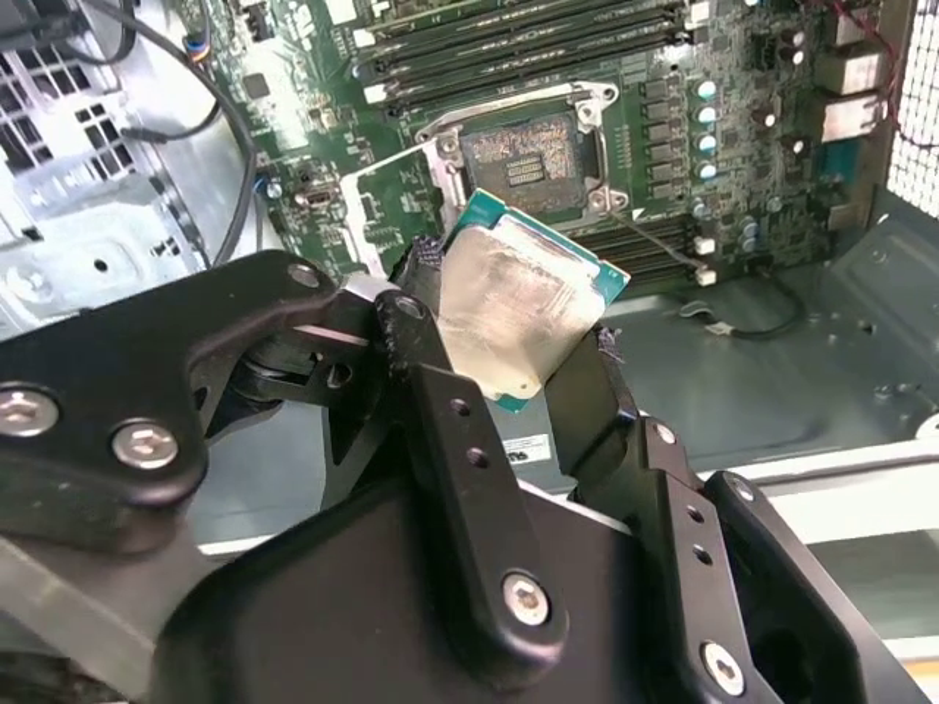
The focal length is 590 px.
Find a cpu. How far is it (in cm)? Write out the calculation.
Pixel: (520, 310)
Endpoints: (440, 266), (574, 345)
Size in pixels = √((574 − 440)² + (345 − 266)²) = 156 px
Physical size ≈ 4.1 cm
Depth = focal length × physical size / size in pixels = 590 × 4.1 / 156 = 15.5 cm
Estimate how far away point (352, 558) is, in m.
0.064
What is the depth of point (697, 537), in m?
0.088
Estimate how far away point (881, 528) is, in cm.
23.2
